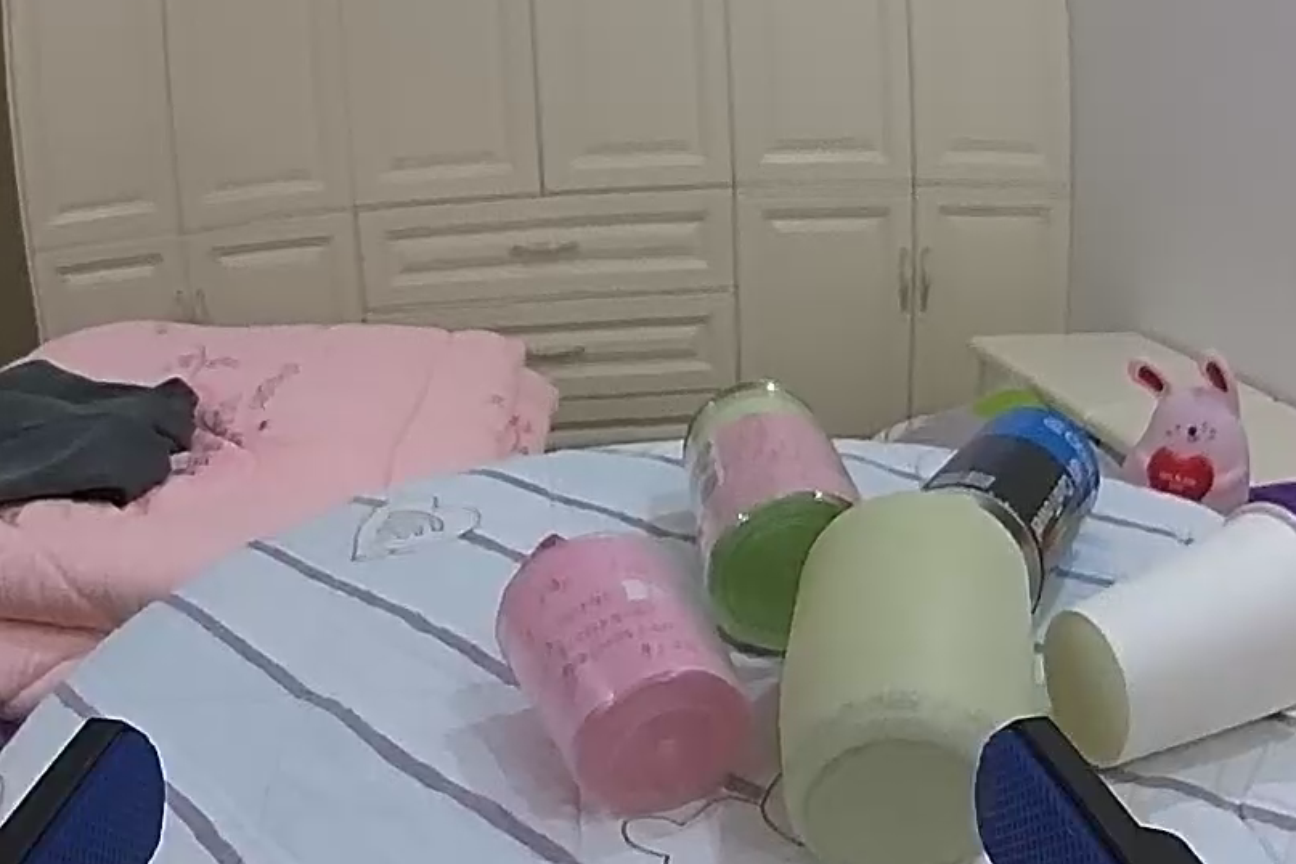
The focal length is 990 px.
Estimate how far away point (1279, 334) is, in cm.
128.3
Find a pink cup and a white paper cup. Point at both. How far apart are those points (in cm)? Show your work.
Pink cup: at (615, 656), depth ≈ 26.9 cm
White paper cup: at (1230, 633), depth ≈ 24.3 cm
Gap in the image plane ≈ 18.4 cm
Depth gap = 26.9 - 24.3 = 2.6 cm
Total distance = √(gap in the image plane² + depth gap²) = √(18.4² + 2.6²) = 18.6 cm
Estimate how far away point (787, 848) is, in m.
0.25
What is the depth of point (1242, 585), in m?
0.25
